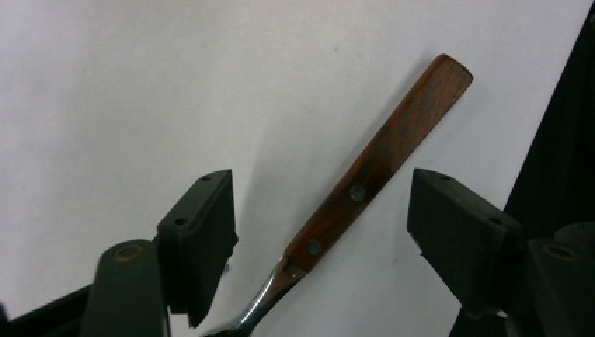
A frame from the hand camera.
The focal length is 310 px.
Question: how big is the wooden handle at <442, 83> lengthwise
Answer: 9.9 cm

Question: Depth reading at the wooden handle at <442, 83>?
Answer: 11.3 cm

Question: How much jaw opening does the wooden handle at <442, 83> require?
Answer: 1.4 cm

